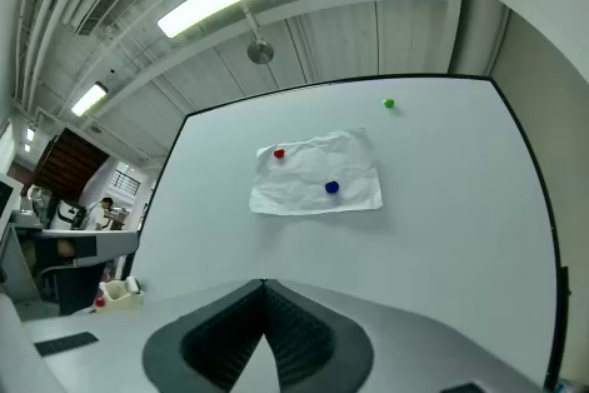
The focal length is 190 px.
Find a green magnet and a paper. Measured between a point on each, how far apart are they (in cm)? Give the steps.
Green magnet: at (389, 104), depth ≈ 45.3 cm
Paper: at (320, 173), depth ≈ 44.6 cm
Gap in the image plane ≈ 28.8 cm
Depth gap = 45.3 − 44.6 = 0.7 cm
Straight-line distance = √(gap in the image plane² + depth gap²) = √(28.8² + 0.7²) = 28.8 cm
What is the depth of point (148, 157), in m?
3.297
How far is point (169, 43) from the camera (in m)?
1.471
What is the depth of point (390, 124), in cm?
43.3
